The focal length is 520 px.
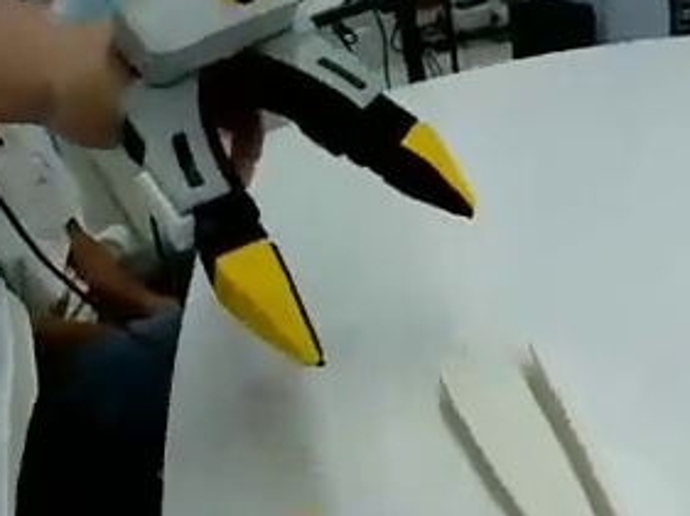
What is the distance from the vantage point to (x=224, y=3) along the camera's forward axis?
177mm

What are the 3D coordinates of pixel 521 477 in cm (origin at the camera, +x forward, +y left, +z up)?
(18.0, -6.5, -8.6)

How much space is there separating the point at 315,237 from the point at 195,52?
0.718 feet

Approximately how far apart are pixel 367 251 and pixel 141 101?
0.198 meters

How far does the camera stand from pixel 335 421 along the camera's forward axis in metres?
0.240

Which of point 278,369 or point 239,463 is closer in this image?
point 239,463

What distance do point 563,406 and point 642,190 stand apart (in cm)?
19.9

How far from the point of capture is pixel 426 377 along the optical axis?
0.242m

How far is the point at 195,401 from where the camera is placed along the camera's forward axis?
0.290 m

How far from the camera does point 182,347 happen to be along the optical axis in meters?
0.339

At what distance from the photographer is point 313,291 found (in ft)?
1.101

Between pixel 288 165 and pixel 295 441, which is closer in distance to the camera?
pixel 295 441

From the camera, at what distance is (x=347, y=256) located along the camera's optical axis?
0.357 meters

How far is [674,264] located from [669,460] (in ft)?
0.426

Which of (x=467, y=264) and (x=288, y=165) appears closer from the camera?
(x=467, y=264)

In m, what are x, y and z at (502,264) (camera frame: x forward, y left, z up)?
(0.293, -0.092, -0.003)

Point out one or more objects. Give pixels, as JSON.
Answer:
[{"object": "person", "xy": [28, 224]}]

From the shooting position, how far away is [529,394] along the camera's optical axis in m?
0.211
